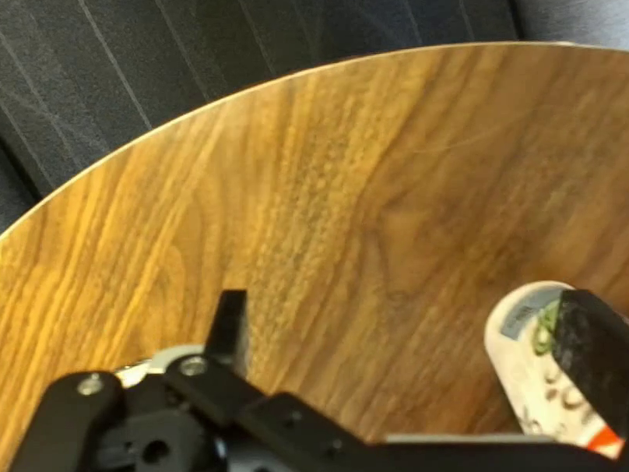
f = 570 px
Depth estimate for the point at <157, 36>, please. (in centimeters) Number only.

121.8

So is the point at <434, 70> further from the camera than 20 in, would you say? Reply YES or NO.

NO

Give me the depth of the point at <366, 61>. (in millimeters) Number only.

263

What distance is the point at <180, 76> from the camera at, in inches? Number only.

49.1

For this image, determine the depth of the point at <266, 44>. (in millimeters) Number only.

1240

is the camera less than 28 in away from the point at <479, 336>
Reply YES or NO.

YES

